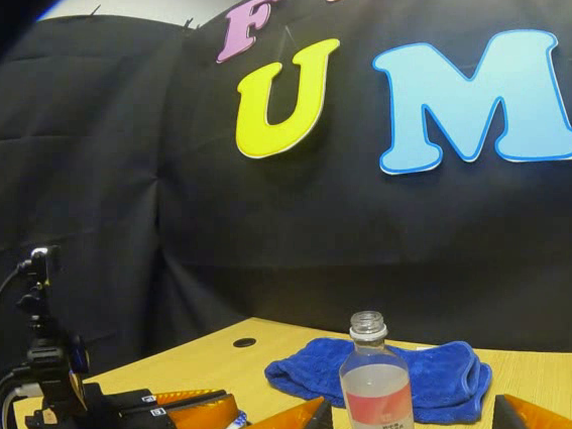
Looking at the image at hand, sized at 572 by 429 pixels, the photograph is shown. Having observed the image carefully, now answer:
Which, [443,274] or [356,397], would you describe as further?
[443,274]

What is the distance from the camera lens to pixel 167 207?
3.477 ft

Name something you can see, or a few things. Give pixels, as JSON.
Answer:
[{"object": "water bottle", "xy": [378, 399]}]

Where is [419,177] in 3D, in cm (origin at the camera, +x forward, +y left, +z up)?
(49.4, -21.2, 7.4)

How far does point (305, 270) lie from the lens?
0.676 meters

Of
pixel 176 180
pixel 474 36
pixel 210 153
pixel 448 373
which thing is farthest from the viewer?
pixel 176 180

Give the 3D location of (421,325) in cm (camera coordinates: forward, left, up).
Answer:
(49.7, -23.0, -22.2)

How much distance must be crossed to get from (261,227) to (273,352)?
1.048ft

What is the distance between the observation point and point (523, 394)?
258mm

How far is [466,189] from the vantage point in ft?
1.438

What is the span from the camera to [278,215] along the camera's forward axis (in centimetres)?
72.2

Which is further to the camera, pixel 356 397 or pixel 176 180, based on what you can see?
pixel 176 180

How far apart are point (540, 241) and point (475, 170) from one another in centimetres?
16.1

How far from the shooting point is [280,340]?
2.130 ft

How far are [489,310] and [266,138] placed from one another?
2.033 feet

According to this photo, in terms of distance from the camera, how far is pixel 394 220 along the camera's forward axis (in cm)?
52.5

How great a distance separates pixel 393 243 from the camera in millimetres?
529

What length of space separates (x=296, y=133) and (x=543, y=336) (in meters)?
0.643
